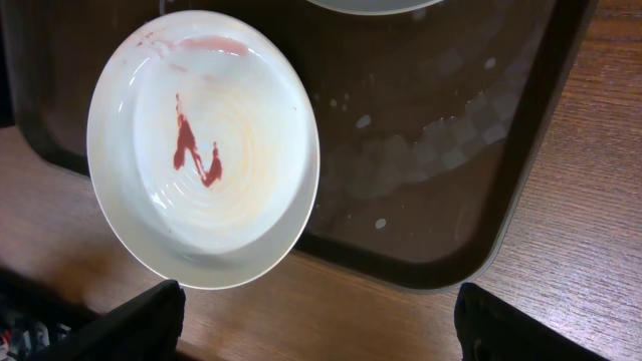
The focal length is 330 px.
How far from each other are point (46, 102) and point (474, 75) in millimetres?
361

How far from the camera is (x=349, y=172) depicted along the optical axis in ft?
0.715

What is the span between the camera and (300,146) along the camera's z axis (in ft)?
0.698

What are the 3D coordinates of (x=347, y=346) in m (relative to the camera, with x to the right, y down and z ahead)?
(0.020, 0.129, 0.253)

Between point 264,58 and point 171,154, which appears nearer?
point 264,58

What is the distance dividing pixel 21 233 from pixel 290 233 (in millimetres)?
356

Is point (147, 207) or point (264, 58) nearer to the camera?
point (264, 58)

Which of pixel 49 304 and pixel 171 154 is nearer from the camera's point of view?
pixel 171 154

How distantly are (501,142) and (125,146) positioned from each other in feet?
0.881

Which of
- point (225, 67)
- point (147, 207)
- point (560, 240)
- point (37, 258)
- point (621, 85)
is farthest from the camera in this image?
point (37, 258)

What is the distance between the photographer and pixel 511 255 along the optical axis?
19.8 centimetres

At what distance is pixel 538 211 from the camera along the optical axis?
0.616 ft

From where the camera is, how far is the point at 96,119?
0.800 ft

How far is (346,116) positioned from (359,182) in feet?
0.143

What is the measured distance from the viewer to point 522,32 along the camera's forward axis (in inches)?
6.68

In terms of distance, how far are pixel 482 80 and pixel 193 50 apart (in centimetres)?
18.7

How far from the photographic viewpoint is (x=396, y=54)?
0.630 feet

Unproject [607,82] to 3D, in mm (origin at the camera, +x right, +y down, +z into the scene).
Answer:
(144, -49, 164)

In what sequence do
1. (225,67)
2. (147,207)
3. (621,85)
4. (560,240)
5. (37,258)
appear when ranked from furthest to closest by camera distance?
1. (37,258)
2. (147,207)
3. (225,67)
4. (560,240)
5. (621,85)

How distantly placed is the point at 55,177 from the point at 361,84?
1.052 ft

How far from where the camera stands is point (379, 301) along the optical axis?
0.235m

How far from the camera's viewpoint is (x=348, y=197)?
0.222m

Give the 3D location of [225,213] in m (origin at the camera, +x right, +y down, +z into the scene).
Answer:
(-0.072, 0.025, 0.244)
